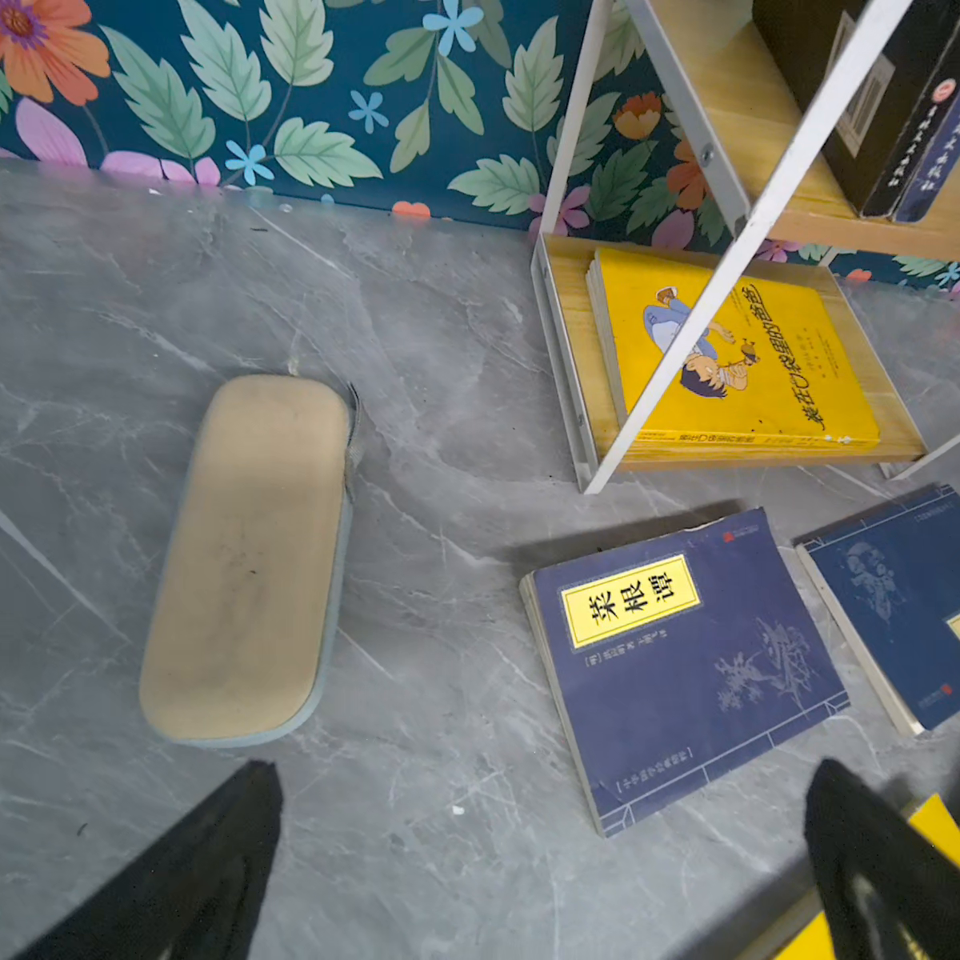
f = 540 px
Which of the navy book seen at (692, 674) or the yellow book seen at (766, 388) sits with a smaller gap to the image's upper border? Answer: The yellow book
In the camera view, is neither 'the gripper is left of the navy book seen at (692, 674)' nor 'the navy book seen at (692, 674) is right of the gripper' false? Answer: Yes
